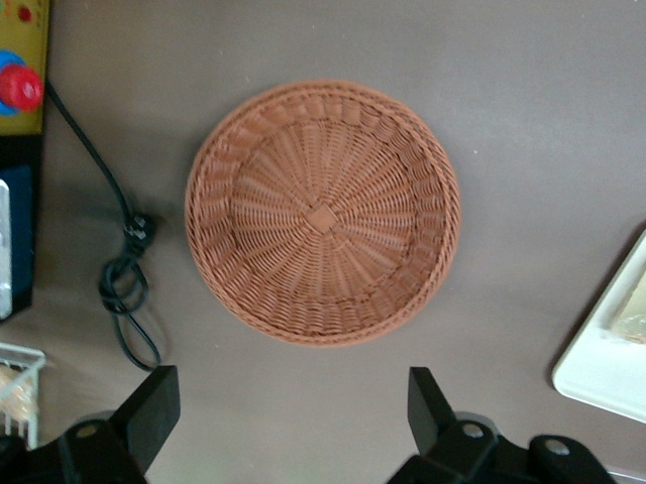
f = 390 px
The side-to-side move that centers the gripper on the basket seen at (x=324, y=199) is 1.2 cm to the right.
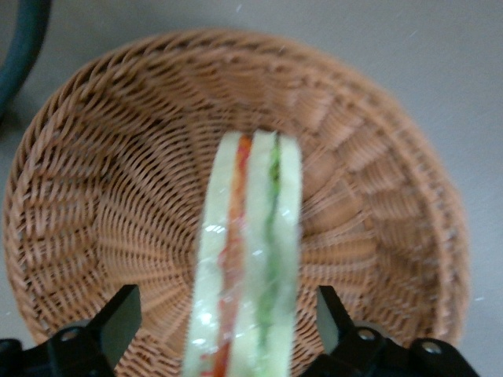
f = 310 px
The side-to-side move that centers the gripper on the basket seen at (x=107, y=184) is 9.9 cm to the left.
